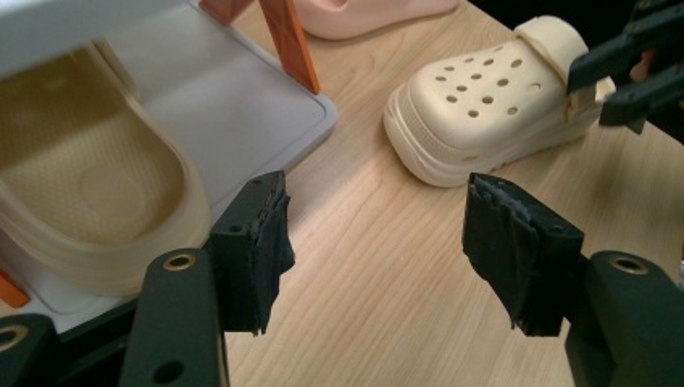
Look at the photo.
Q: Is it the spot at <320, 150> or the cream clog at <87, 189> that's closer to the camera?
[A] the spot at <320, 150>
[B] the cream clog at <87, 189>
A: B
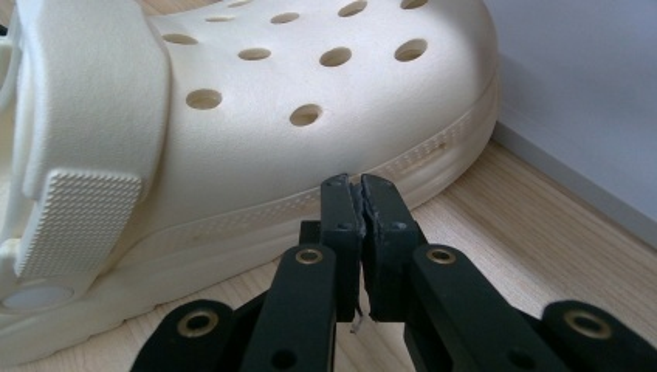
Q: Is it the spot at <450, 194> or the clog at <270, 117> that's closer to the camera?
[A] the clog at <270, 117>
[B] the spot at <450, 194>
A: A
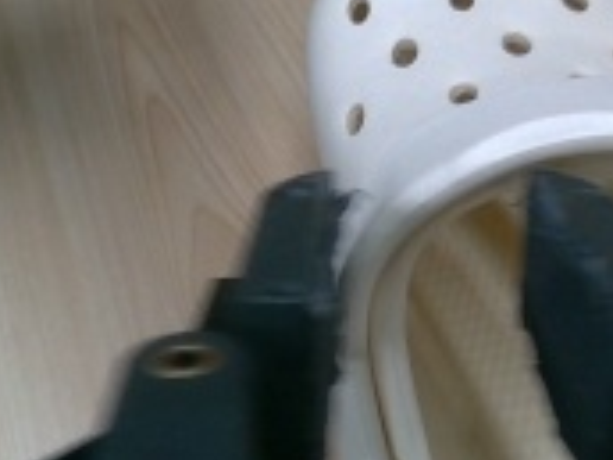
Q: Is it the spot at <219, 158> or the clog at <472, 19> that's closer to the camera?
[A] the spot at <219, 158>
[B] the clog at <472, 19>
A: B
